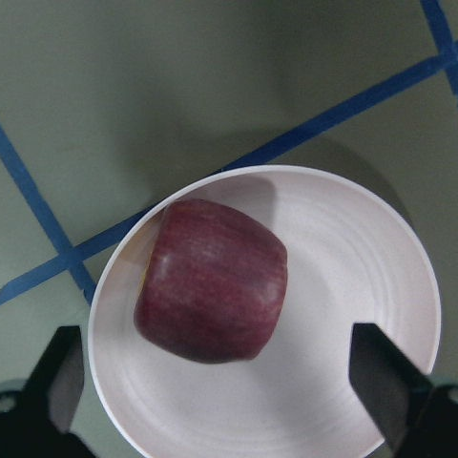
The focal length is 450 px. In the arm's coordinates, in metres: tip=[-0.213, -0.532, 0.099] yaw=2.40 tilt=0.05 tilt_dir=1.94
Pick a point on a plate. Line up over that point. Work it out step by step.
Plate: pixel (346, 286)
Where the gripper would land: (209, 303)
Offset right in the image: about 0.087 m
Offset up in the image: about -0.022 m (measured in the arm's xy plane; from this camera angle, the point appears above the landing spot)
Image right, in the arm's axes = (cos(yaw), sin(yaw)) = (cos(2.40), sin(2.40)) = (-0.737, 0.675)
Image up, in the arm's axes = (-sin(yaw), cos(yaw)) = (-0.675, -0.737)
Move = offset right * image right + offset up * image up = 0.087 * (-0.737, 0.675) + (-0.022) * (-0.675, -0.737) = (-0.049, 0.075) m
Target = tip + move = (-0.213, -0.532) + (-0.049, 0.075) = (-0.262, -0.457) m
Distance to move = sqrt((-0.049)^2 + 0.075^2) = 0.090 m
Lined up before the move (within 0.02 m)? 0.090 >= 0.02, so no
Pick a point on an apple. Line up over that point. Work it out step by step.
Apple: pixel (211, 282)
Where the gripper would land: (209, 303)
Offset right in the image: about 0.001 m
Offset up in the image: about 0.008 m
Image right, in the arm's axes = (cos(yaw), sin(yaw)) = (cos(2.40), sin(2.40)) = (-0.737, 0.675)
Image up, in the arm's axes = (-sin(yaw), cos(yaw)) = (-0.675, -0.737)
Move = offset right * image right + offset up * image up = 0.001 * (-0.737, 0.675) + 0.008 * (-0.675, -0.737) = (-0.006, -0.005) m
Target = tip + move = (-0.213, -0.532) + (-0.006, -0.005) = (-0.219, -0.537) m
Distance to move = sqrt((-0.006)^2 + (-0.005)^2) = 0.008 m
Lined up before the move (within 0.02 m)? 0.008 < 0.02, so yes
